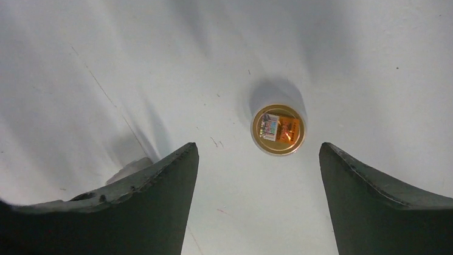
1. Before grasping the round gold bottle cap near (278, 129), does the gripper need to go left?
no
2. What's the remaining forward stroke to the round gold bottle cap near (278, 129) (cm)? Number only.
2.5
